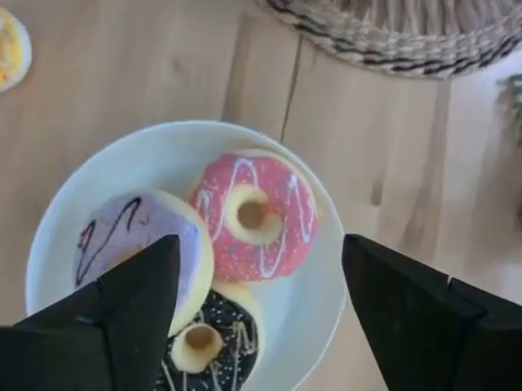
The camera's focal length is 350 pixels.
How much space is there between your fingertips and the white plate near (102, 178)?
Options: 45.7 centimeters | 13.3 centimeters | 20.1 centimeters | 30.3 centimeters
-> 13.3 centimeters
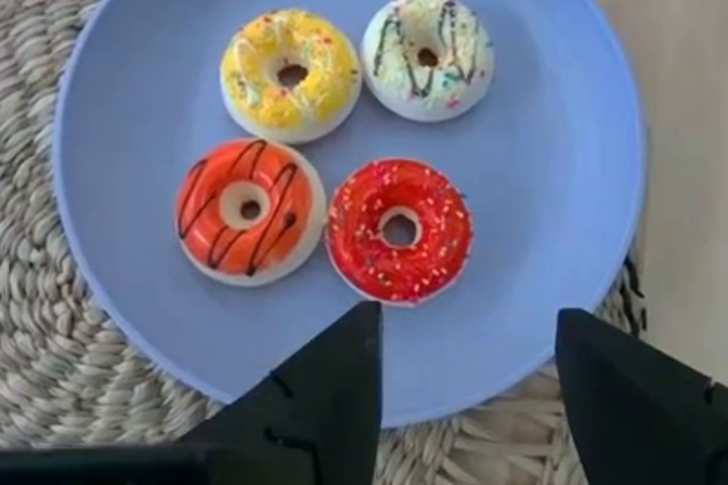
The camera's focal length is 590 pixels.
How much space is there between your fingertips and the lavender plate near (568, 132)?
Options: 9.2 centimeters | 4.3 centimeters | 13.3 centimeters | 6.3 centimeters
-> 13.3 centimeters
